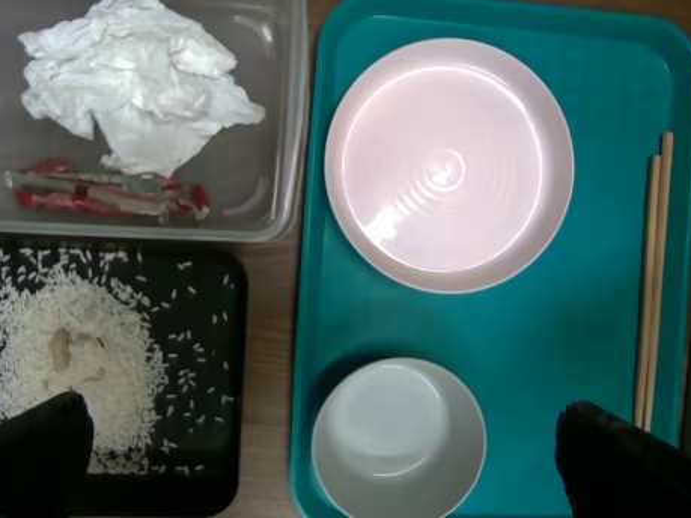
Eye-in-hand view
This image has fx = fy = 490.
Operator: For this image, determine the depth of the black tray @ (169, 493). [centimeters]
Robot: 36.5
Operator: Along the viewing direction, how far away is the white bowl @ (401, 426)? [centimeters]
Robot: 37.6
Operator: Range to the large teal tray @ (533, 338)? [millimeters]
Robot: 388
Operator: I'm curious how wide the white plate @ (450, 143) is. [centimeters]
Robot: 18.6
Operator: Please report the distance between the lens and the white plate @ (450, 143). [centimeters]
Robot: 37.7
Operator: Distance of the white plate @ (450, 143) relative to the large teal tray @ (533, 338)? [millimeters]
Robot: 167
